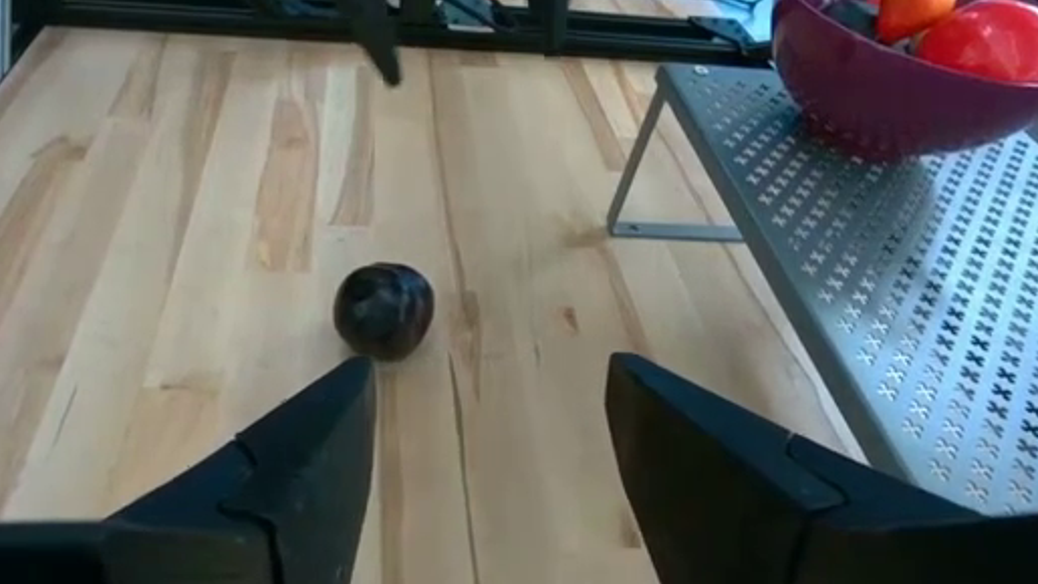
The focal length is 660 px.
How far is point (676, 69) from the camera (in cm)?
41.3
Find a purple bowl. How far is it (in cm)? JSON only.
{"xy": [897, 107], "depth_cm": 30.3}
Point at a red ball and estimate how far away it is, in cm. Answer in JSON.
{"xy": [996, 41], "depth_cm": 28.8}
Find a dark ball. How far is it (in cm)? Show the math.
Pixel: (381, 313)
Edge pixels: (333, 312), (432, 312)
Span in the image = 432 − 333 = 99 px
Physical span ≈ 5.6 cm
Distance from the camera = focal length × physical span / span in the image = 660 × 5.6 / 99 = 37.3 cm
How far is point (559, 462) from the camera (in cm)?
36.4
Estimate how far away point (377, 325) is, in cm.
36.3
